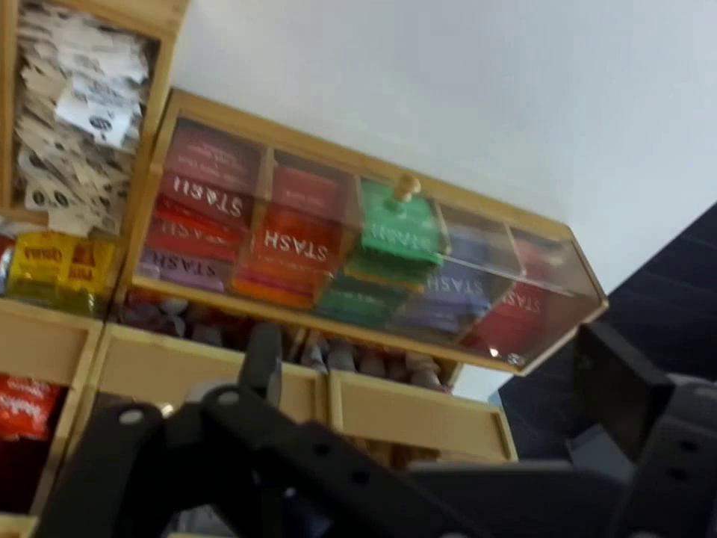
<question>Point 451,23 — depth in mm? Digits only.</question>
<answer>364</answer>
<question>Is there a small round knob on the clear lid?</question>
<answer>Yes, there is.</answer>
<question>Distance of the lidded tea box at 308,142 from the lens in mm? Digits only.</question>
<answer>410</answer>
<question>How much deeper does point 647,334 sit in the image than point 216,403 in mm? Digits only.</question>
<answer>2047</answer>
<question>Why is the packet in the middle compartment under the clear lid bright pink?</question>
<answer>It isn't pink; the packets in the middle compartment are green.</answer>
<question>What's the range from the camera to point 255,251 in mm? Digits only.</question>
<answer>385</answer>
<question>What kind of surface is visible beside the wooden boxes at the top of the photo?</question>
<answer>It is a plain, smooth white surface.</answer>
